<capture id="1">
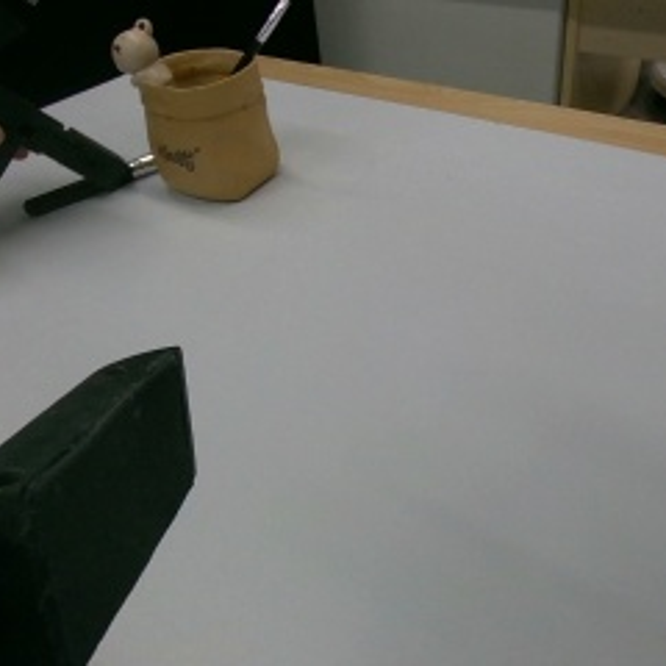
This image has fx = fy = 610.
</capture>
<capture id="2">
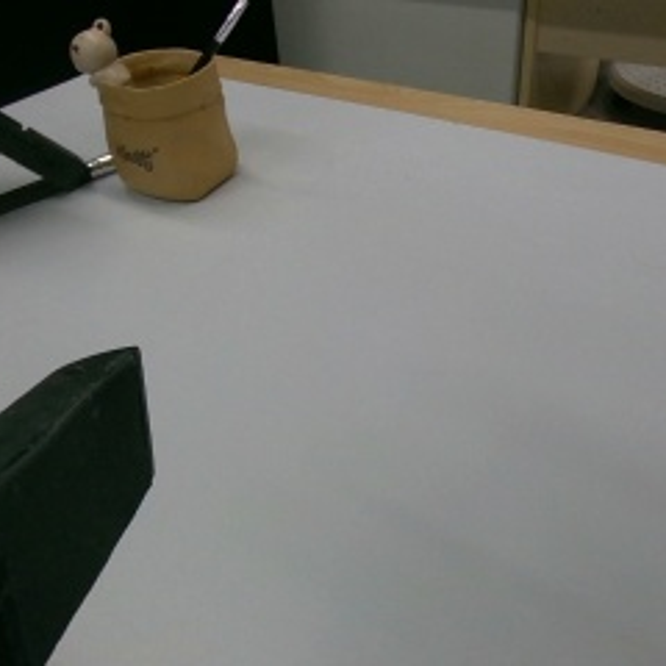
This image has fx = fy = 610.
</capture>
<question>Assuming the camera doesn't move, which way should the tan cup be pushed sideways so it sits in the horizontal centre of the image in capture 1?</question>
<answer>right</answer>
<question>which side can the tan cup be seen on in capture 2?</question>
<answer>left</answer>
